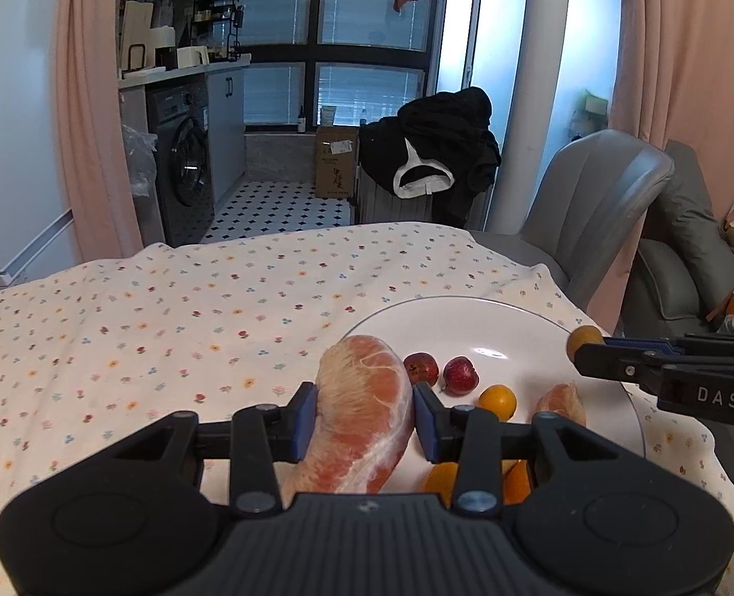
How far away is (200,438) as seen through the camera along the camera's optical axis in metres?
0.09

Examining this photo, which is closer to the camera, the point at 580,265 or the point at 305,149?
the point at 580,265

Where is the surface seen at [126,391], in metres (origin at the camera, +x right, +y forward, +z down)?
(-0.170, 0.223, 0.066)

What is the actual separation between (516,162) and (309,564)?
4.118 feet

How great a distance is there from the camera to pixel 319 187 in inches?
92.73

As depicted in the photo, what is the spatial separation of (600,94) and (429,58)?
1.59 metres

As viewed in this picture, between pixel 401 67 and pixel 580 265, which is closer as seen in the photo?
pixel 580 265

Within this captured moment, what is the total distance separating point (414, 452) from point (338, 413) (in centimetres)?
10.5

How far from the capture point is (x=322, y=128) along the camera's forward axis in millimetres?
2261

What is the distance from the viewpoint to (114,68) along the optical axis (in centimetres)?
76.8

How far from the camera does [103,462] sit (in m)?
0.06

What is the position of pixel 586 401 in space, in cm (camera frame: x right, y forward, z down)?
(15.5, 22.8, 7.3)

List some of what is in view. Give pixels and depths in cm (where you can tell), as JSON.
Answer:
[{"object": "flowered tablecloth", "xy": [167, 318], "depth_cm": 28.6}, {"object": "small orange fruit", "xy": [498, 402]}, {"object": "peeled pomelo segment", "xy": [358, 427], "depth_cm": 11.7}, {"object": "white plate", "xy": [503, 313], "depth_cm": 27.6}]

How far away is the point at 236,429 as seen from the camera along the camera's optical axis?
8.6 centimetres

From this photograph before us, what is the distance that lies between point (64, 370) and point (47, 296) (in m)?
0.14

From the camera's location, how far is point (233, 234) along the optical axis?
190.1 centimetres

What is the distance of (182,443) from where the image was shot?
0.08 metres

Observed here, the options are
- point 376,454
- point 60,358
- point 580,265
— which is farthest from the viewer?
point 580,265
